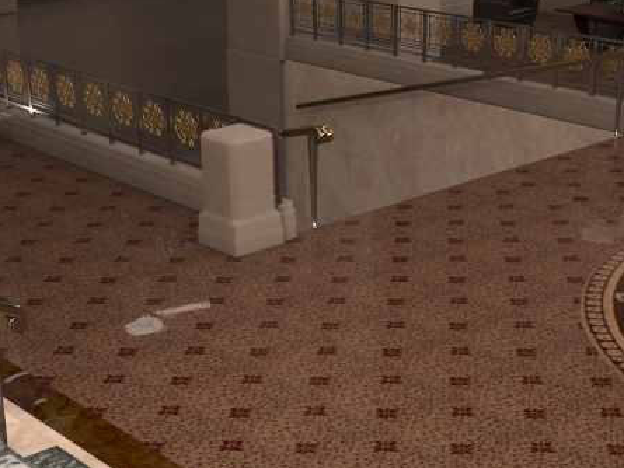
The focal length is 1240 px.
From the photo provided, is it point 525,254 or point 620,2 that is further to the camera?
point 620,2

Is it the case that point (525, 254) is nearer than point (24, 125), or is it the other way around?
point (525, 254)

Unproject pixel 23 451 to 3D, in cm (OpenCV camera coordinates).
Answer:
(-139, 104, 587)

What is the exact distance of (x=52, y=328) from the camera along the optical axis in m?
7.68

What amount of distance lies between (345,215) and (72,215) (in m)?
5.71

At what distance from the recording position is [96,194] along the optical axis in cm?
1031

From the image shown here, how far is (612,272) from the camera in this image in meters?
8.44

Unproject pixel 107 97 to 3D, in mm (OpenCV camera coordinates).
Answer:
(-1706, -1114, 10643)

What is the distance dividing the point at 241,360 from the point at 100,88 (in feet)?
51.8

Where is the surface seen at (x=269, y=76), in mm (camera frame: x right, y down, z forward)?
(-507, -1861, 15435)

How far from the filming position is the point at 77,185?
10547 mm

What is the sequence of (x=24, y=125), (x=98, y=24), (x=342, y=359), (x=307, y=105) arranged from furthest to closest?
1. (x=98, y=24)
2. (x=307, y=105)
3. (x=24, y=125)
4. (x=342, y=359)

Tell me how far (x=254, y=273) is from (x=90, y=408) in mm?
2158

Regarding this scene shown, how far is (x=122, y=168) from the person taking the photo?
1056cm

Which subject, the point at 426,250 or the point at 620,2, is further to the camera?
the point at 620,2

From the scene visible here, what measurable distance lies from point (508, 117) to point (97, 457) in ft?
25.2

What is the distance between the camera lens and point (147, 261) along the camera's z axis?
879cm

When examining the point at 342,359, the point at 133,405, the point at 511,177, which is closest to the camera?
the point at 133,405

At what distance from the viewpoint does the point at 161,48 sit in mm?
22961

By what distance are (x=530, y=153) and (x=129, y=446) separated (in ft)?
24.3

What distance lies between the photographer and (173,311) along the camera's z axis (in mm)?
7900

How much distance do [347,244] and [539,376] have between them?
248cm

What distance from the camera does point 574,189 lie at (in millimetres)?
10191
